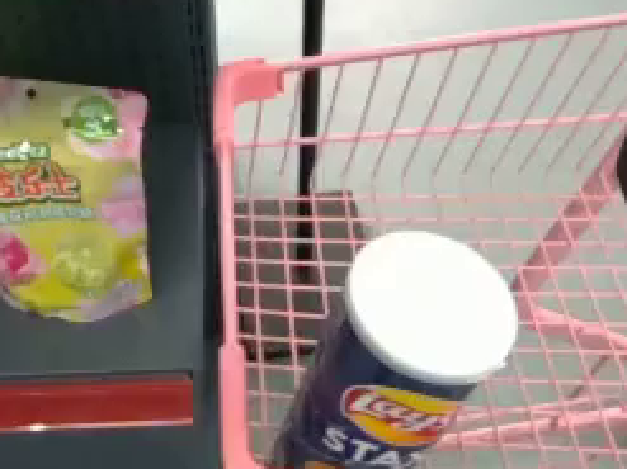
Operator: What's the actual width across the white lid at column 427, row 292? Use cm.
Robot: 6.7 centimetres
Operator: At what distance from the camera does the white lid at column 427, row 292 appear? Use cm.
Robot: 33.2 centimetres
